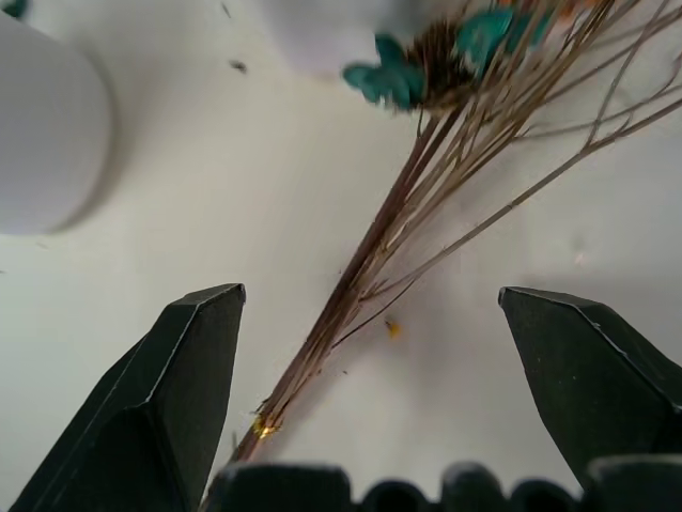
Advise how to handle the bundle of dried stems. Grip gently; the stems may snap
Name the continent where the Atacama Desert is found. South America
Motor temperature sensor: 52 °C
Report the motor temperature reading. The motor temperature is 52 °C.
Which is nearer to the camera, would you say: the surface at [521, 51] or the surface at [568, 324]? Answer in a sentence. Between the surface at [521, 51] and the surface at [568, 324], the one that comes first in depth is the surface at [568, 324].
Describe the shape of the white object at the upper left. Rounded, like a cylinder
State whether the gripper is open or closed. Open
